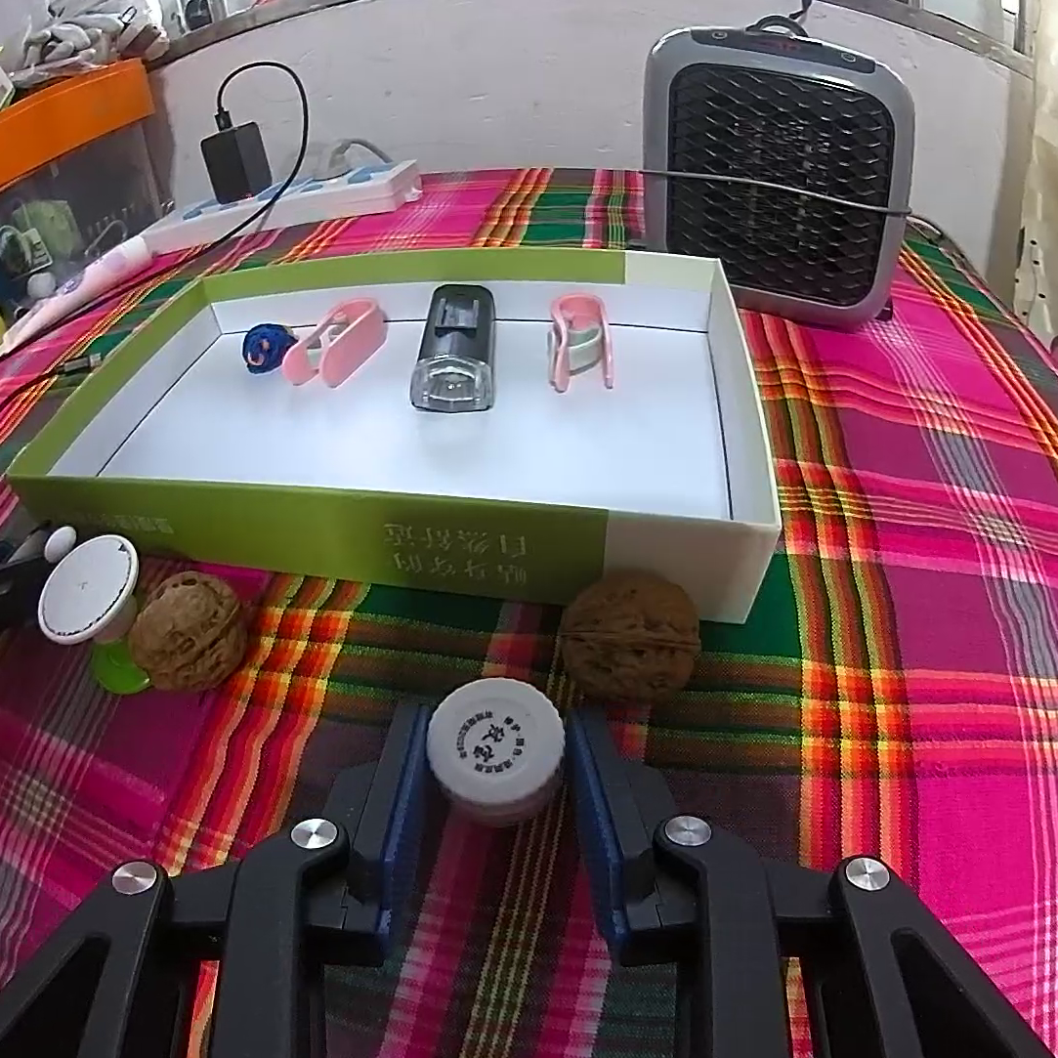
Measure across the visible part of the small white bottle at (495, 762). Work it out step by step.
Physical size ≈ 2.9 cm
Edge pixels: (495, 678), (495, 825)
Size in the image = 825 − 678 = 147 px
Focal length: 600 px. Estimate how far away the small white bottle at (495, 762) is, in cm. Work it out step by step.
Depth = focal length × physical size / size in the image = 600 × 2.9 / 147 = 11.8 cm
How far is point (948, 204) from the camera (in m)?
0.39
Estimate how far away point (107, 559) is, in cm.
13.4
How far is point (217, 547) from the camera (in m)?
0.16
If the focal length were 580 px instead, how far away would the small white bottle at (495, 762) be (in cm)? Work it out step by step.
Depth = focal length × physical size / size in the image = 580 × 2.9 / 147 = 11.4 cm
